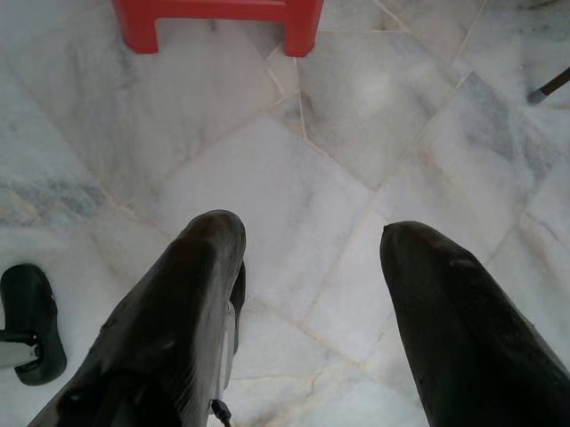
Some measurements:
Input: Which is nearer to us in this shot, the spot at pixel (x=237, y=256) or the spot at pixel (x=265, y=200)?
Output: The spot at pixel (x=237, y=256)
Input: By what amount is the spot at pixel (x=505, y=208) deeper than the spot at pixel (x=28, y=324)?
Output: 18.1 cm
Input: Where along the depth axis is the spot at pixel (x=344, y=36), counting from the camera?
Output: 69.8 cm
Input: Can you tell how far the spot at pixel (x=155, y=230) is from the camera?
Output: 62.8 cm
Input: Along the viewing direction, how far away is the spot at pixel (x=372, y=91)?
Output: 70.0 cm
Input: I need the actual distance from the spot at pixel (x=237, y=256) to the spot at pixel (x=505, y=208), not the on-screen one.
Output: 78.5 cm
Input: How far is the spot at pixel (x=344, y=36) from the spot at pixel (x=372, y=91)?
Output: 12.0 cm
